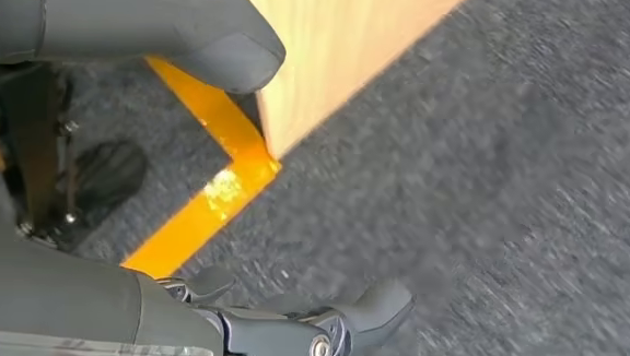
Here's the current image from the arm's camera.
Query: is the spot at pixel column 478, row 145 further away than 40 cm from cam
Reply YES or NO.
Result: YES.
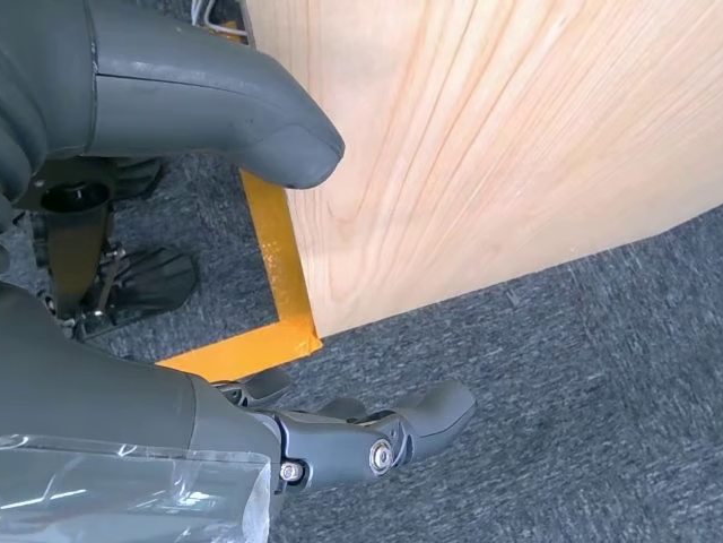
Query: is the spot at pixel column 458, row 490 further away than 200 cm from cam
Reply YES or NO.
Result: NO.
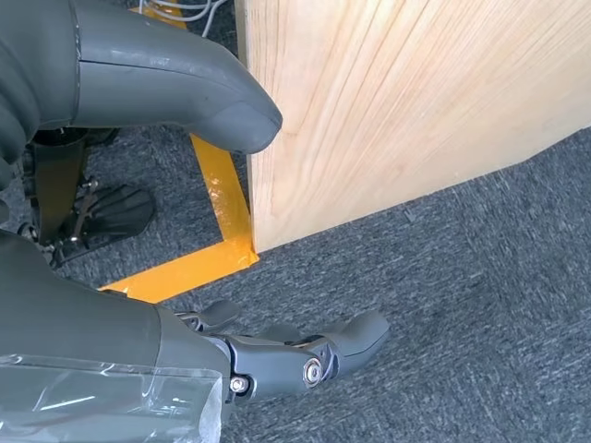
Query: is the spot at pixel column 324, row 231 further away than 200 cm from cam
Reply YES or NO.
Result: NO.
